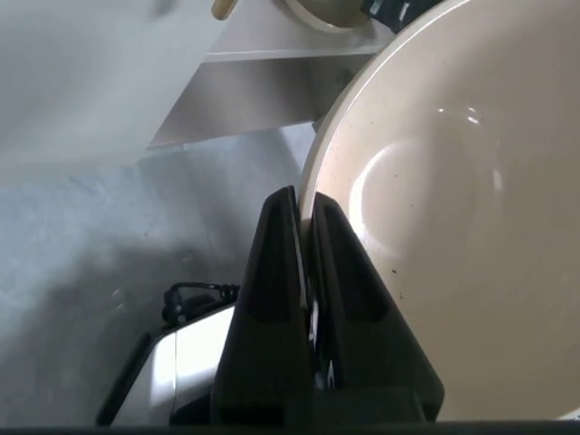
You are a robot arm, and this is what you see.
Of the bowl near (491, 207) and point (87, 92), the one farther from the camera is point (87, 92).
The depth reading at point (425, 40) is 0.120 m.
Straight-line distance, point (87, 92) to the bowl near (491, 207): 0.323 m.
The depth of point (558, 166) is 0.156 m.
